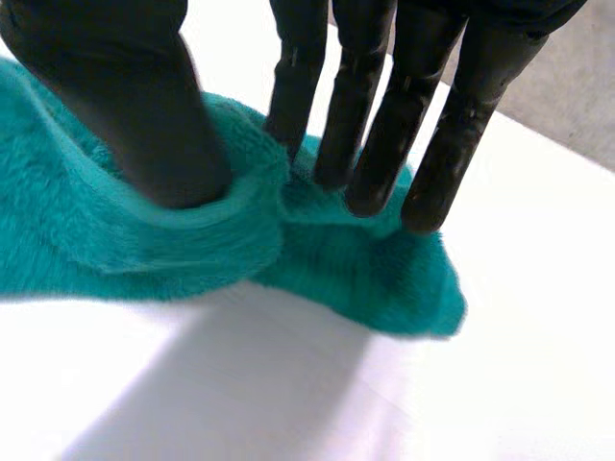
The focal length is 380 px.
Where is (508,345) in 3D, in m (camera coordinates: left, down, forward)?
(-0.156, 0.090, 0.286)

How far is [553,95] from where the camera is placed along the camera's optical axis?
537 mm

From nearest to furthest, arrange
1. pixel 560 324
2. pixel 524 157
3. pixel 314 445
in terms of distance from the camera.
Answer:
pixel 314 445 < pixel 560 324 < pixel 524 157

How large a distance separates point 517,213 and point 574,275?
80mm

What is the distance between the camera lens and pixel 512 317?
305mm

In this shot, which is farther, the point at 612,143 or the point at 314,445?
the point at 612,143

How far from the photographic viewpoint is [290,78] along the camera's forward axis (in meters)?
0.14

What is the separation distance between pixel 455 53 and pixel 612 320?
42.3 centimetres

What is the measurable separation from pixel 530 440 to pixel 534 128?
0.48m

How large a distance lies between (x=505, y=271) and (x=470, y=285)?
0.05 metres

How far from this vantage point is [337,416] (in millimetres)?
220

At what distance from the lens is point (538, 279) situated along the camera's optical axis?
0.34m

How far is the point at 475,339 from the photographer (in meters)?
0.28

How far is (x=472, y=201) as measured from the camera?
0.40 metres

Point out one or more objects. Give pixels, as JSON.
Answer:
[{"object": "towel", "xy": [77, 220]}]

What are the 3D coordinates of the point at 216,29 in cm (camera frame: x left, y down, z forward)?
(10.5, -23.8, 45.1)

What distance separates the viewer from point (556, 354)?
0.29m

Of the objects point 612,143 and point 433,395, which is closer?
point 433,395
